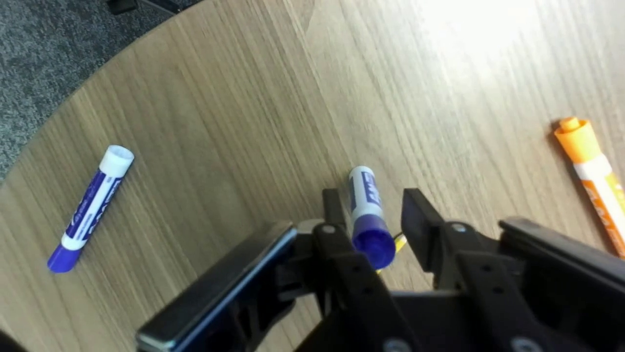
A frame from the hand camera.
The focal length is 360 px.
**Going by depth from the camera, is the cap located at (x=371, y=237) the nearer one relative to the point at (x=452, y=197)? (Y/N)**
Y

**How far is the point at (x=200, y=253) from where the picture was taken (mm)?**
roughly 294 millimetres

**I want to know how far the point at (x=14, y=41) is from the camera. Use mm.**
roughly 1010 millimetres

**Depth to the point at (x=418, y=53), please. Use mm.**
roughly 245 millimetres

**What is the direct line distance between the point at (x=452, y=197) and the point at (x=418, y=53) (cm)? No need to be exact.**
roughly 11 centimetres

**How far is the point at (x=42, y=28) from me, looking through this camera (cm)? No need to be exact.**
roughly 99 centimetres

